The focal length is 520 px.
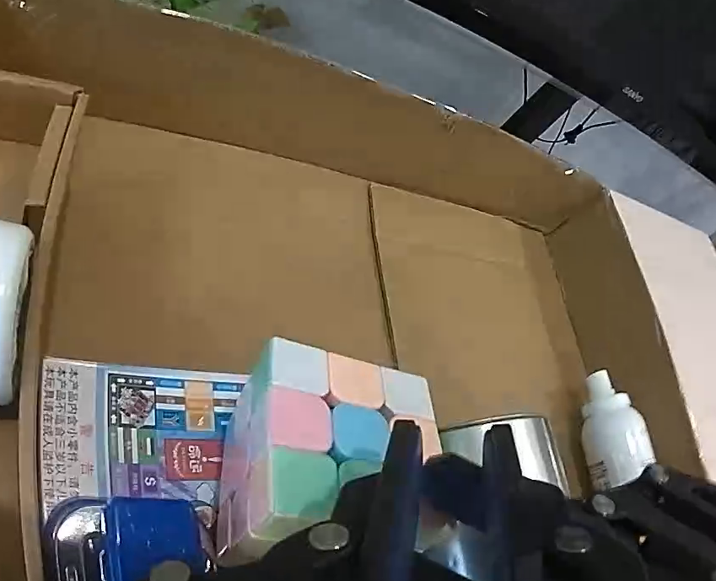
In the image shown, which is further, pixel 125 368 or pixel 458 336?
pixel 458 336

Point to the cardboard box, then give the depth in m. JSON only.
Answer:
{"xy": [245, 239], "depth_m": 0.275}

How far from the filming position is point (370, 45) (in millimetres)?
931

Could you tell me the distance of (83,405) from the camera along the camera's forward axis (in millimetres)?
159

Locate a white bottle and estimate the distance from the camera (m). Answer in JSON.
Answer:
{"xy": [612, 433], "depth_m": 0.289}

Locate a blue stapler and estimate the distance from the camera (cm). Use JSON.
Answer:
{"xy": [136, 547], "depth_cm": 10.8}

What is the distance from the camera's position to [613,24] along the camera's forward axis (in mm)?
624

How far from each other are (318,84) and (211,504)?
0.733ft

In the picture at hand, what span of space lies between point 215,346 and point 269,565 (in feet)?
0.546

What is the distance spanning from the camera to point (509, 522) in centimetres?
8.5

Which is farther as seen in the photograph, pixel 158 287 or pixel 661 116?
pixel 661 116

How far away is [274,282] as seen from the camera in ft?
0.889

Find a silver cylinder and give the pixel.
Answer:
(524, 442)

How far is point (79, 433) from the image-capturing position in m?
0.153

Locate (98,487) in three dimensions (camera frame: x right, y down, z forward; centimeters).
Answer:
(-8.8, 6.3, 14.7)

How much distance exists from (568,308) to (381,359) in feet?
0.635

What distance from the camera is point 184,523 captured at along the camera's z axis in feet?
0.384

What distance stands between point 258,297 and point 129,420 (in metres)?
0.108

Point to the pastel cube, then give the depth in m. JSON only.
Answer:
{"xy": [313, 433], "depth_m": 0.132}

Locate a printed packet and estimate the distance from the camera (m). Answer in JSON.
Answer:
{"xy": [127, 425], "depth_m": 0.164}

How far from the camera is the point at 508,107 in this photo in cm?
107.2

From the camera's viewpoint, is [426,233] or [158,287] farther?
[426,233]

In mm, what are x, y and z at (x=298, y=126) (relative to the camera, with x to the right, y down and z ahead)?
(-38, -98, 302)
